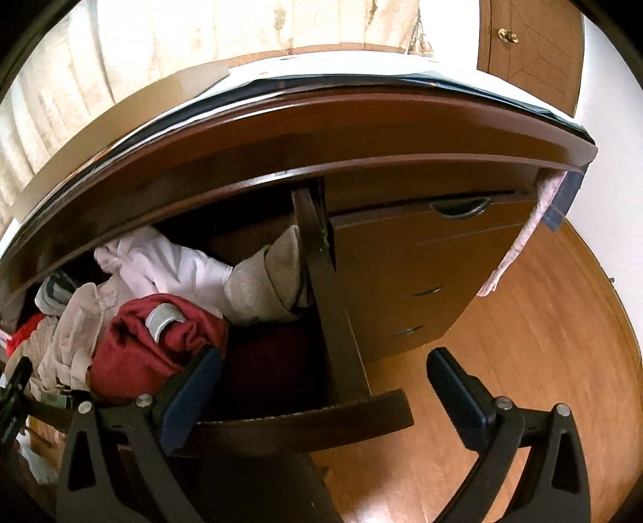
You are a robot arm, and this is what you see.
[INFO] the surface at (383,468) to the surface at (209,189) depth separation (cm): 35.1
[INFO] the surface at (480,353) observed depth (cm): 63.4
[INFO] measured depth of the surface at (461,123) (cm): 12.1
